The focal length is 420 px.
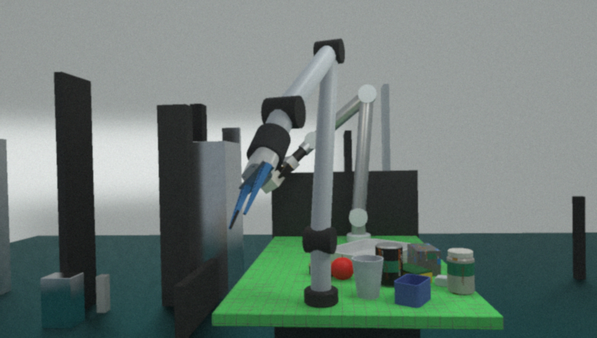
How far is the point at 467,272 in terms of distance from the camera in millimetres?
1056

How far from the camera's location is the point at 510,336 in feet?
7.69

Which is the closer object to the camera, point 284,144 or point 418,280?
point 284,144

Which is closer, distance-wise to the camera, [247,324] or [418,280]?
[247,324]

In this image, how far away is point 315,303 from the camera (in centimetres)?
99.2

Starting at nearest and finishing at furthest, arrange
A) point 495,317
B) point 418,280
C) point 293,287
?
point 495,317, point 418,280, point 293,287

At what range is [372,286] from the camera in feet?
3.42

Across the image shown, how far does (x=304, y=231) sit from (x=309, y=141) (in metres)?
0.89

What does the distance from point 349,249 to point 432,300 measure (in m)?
0.54

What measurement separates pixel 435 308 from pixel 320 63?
0.63 metres

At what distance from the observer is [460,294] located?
106.2 centimetres

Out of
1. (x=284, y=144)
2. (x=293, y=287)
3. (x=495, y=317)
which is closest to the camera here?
(x=284, y=144)

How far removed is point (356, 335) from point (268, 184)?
0.81 metres

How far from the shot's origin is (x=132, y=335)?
8.074 feet

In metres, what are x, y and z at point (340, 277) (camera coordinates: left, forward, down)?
(-0.119, 1.202, 0.306)

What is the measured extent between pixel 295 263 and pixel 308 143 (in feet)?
2.00

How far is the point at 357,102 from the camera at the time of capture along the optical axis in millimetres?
1769

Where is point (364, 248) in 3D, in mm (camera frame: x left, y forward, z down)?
(-251, 1619, 302)

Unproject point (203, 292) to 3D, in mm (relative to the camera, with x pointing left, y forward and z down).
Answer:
(601, 2695, 785)

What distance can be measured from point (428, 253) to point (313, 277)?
0.41 metres

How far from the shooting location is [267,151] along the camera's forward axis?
0.71 meters

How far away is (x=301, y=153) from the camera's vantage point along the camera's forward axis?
1862mm
